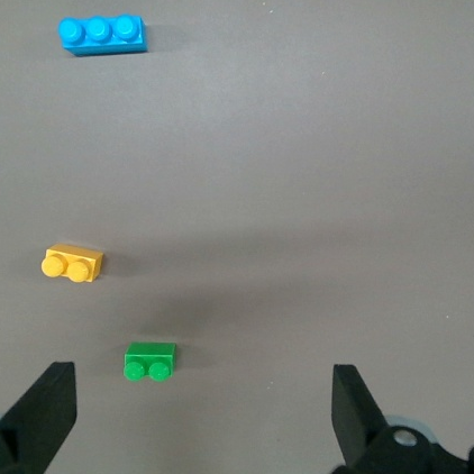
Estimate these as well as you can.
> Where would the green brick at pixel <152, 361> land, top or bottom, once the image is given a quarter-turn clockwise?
top
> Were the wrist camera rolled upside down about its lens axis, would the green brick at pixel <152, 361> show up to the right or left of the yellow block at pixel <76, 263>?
left
